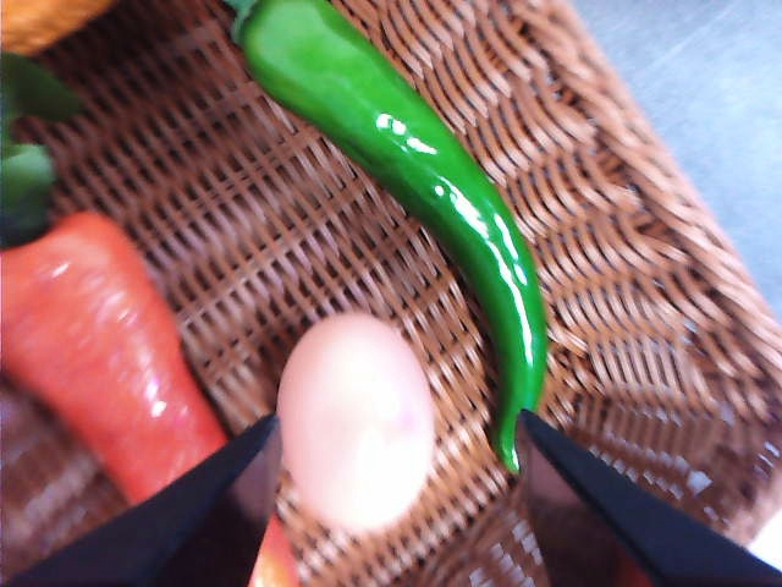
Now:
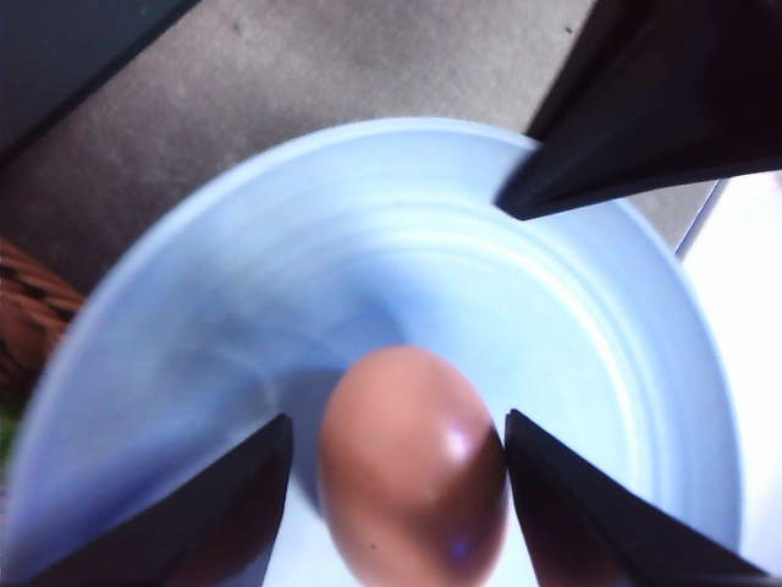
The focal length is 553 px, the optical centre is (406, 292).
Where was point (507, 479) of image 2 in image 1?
on the gripper
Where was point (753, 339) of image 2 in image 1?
out of view
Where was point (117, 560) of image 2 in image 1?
on the gripper
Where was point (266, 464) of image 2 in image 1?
on the gripper
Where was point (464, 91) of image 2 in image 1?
out of view
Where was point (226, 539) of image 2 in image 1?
on the gripper
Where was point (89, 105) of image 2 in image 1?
out of view
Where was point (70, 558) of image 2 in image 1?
on the gripper
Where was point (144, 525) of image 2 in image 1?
on the gripper
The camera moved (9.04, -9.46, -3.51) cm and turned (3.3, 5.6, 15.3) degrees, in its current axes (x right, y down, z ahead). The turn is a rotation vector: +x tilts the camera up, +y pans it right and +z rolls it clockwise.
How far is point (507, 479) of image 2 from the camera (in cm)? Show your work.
Match in image 1: it moves with the camera, so can't triangulate
Depth ≈ 12.1 cm
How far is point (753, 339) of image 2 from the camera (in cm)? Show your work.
Match in image 1: out of view, so can't triangulate
Depth ≈ 33.2 cm
